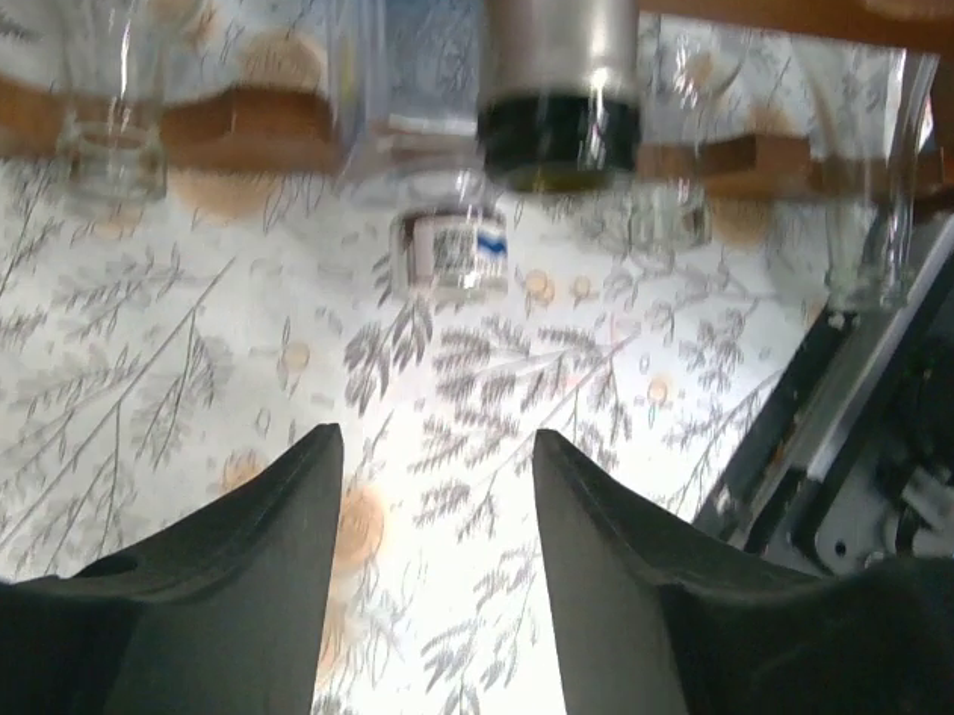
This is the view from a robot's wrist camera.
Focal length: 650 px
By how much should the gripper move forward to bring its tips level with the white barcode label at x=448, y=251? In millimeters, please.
52 millimeters.

